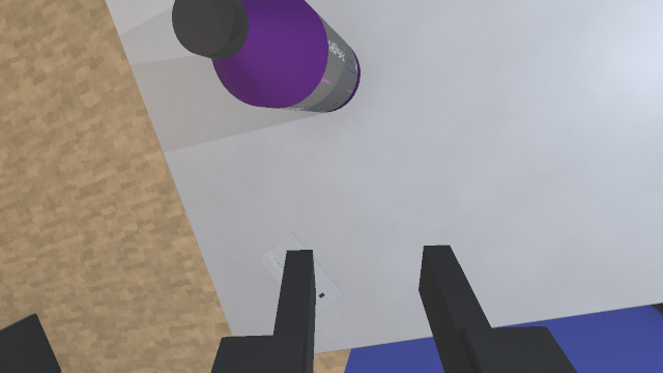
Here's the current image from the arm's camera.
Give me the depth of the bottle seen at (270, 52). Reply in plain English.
In camera coordinates, the bottle seen at (270, 52) has a depth of 6.8 inches.
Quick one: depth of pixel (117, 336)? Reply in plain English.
Relative to the camera, pixel (117, 336) sits at a depth of 60.3 inches.
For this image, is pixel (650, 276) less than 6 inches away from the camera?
No.
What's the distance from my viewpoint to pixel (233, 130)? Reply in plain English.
Along the camera's viewing axis, pixel (233, 130) is 14.3 inches out.
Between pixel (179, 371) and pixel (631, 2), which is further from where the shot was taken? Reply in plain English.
Comparing pixel (631, 2) with pixel (179, 371), the object at greater depth is pixel (179, 371).
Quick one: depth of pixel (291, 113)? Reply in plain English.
The range from the camera to pixel (291, 113) is 13.6 inches.
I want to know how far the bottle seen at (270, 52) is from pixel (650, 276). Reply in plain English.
From the bottle seen at (270, 52) to pixel (650, 276) it is 13.9 inches.
